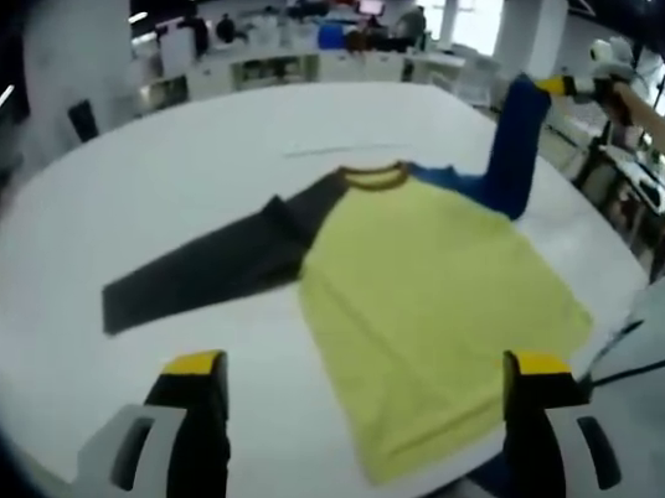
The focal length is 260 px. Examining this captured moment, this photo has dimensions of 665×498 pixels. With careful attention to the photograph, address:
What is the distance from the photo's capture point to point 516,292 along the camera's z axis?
0.289 metres

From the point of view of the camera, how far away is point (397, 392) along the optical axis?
223mm

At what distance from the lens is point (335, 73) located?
1.971m

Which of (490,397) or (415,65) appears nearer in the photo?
(490,397)

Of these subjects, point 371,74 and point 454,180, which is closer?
point 454,180

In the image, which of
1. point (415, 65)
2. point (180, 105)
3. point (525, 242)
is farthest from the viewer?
point (415, 65)

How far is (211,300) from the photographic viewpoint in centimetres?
28.9

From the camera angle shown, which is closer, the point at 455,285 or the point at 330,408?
the point at 330,408

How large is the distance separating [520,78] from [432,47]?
11.862 feet

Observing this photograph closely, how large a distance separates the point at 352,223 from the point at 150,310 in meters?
0.305

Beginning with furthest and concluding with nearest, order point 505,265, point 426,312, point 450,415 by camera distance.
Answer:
1. point 505,265
2. point 426,312
3. point 450,415

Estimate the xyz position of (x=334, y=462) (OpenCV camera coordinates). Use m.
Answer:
(-0.005, 0.192, 0.179)

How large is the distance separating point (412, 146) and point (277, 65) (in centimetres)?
432.4

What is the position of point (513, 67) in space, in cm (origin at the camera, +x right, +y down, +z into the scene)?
(267.6, -282.3, 259.6)

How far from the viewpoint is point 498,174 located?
14.74 inches

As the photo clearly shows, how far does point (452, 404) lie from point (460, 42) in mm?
5881

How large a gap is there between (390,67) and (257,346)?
101.29 inches

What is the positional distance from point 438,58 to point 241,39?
383.0 centimetres

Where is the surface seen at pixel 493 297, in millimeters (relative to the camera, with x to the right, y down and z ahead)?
(203, 64, 287)

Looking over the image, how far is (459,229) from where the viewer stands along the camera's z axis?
0.366 meters

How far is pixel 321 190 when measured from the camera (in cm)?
42.0

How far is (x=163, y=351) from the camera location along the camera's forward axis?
242mm

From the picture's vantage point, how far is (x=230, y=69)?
5.662 ft
